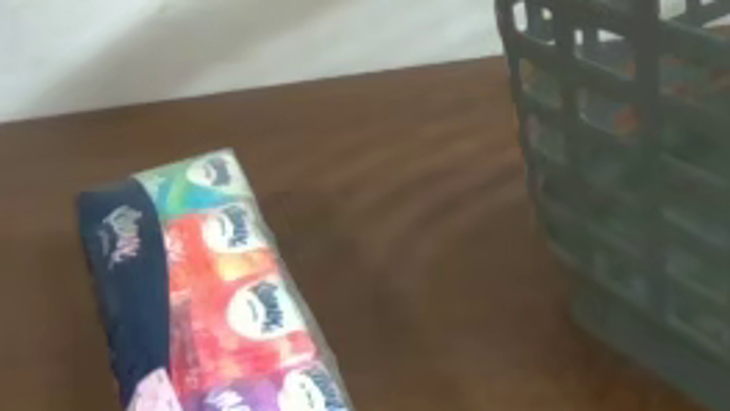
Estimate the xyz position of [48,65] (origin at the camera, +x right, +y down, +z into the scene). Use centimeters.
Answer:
(-20.3, -9.2, 61.2)

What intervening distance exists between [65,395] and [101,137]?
0.798ft

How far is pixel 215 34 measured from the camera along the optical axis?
0.609 m

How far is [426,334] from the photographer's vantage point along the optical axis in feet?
1.267

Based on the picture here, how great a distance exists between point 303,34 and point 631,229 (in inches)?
14.18

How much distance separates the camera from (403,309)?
403 mm

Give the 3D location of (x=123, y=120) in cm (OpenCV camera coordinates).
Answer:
(-15.5, -5.6, 61.1)

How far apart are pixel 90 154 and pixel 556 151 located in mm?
345

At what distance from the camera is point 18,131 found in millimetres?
612

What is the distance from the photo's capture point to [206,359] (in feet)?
0.997

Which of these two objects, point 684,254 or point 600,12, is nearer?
point 600,12

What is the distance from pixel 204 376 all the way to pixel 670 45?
6.91 inches

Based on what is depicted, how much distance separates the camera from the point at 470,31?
2.044 feet

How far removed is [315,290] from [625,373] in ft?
0.486

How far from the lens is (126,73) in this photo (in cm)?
61.9

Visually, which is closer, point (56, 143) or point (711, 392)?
point (711, 392)

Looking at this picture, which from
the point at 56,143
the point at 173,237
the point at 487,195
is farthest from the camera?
the point at 56,143

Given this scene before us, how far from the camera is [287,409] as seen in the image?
277 mm

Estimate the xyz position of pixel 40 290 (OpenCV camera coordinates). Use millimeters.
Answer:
(-153, 40, 455)

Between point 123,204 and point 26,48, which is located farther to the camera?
point 26,48

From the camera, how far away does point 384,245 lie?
1.468 ft

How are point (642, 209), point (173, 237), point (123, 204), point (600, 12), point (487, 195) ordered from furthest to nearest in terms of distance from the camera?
1. point (487, 195)
2. point (123, 204)
3. point (173, 237)
4. point (642, 209)
5. point (600, 12)

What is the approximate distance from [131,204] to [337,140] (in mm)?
181
